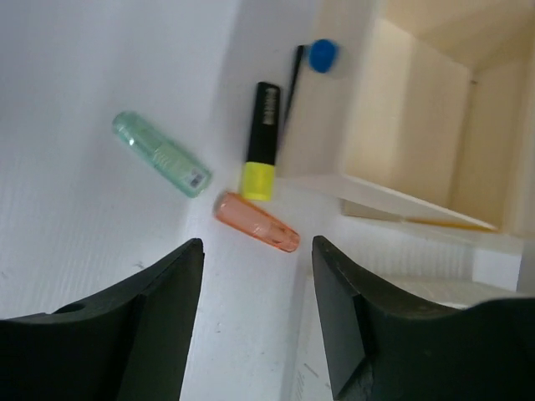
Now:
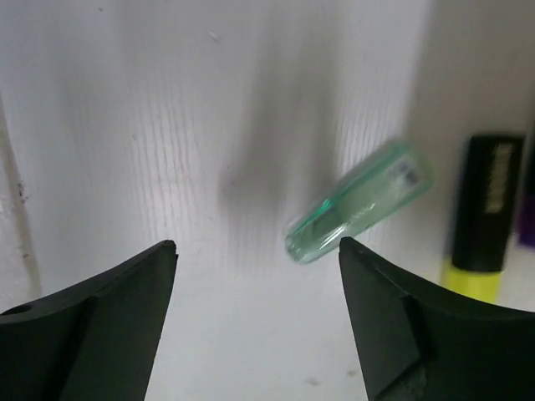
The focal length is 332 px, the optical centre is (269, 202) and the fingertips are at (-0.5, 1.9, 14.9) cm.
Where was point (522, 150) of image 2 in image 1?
[280, 94]
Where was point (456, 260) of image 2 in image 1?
[249, 158]
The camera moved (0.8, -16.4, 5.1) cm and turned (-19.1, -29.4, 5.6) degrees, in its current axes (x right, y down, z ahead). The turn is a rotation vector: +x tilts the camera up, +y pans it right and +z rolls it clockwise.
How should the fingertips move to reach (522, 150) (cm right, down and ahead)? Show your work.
Same point in image 1: (280, 94)
Lens distortion: small
Without the rotation = (280, 94) rotated by (19.1, 29.4, -5.6) degrees = (474, -99)
Parallax in y = -99 - 150 = -249 px
Pixels from centre = -99 - 202 = -301 px
Depth = (focal length × move down - pixels from centre × move ahead) / parallax = (332 × (-16.4) - (-301) × 5.1) / (-249) = (-5444.8 - (-1535.1)) / (-249) = -3909.7 / (-249) = 15.7 cm
Right of the camera ≈ 12.2 cm
Down from the camera ≈ -2.5 cm
Offset = (right, down, depth) - fingertips = (12.2, -2.5, 15.7) - (-0.5, 1.9, 14.9) = (12.7, -4.4, 0.8) cm
Would closing now pinch that exact spot? no
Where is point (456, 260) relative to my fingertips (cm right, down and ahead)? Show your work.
Same point in image 1: (249, 158)
Lens distortion: small
Without the rotation = (249, 158) rotated by (19.1, 29.4, -5.6) degrees = (429, 13)
Parallax in y = 13 - 260 = -247 px
Pixels from centre = 13 - 202 = -189 px
Depth = (focal length × move down - pixels from centre × move ahead) / parallax = (332 × (-16.4) - (-189) × 5.1) / (-247) = (-5444.8 - (-963.9)) / (-247) = -4480.9 / (-247) = 18.1 cm
Right of the camera ≈ 10.4 cm
Down from the camera ≈ 3.2 cm
Offset = (right, down, depth) - fingertips = (10.4, 3.2, 18.1) - (-0.5, 1.9, 14.9) = (10.9, 1.3, 3.2) cm
Would closing now pinch that exact spot? no
